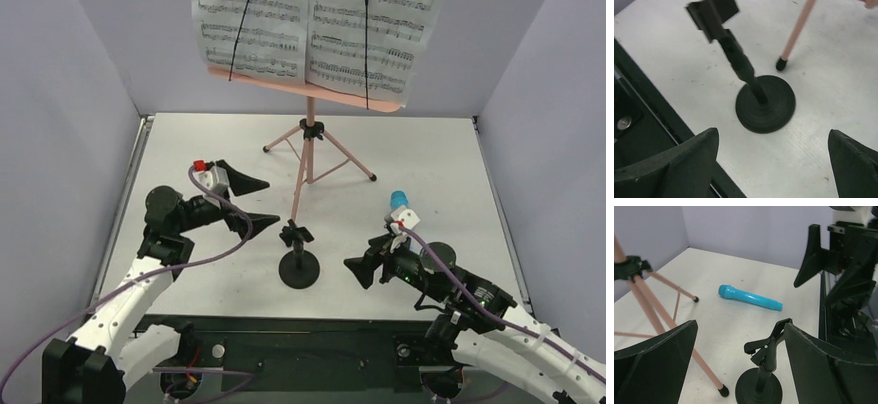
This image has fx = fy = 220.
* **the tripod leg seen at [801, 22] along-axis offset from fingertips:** 9 in
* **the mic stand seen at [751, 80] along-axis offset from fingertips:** 5 in
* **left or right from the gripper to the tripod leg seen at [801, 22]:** right
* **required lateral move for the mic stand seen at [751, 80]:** left
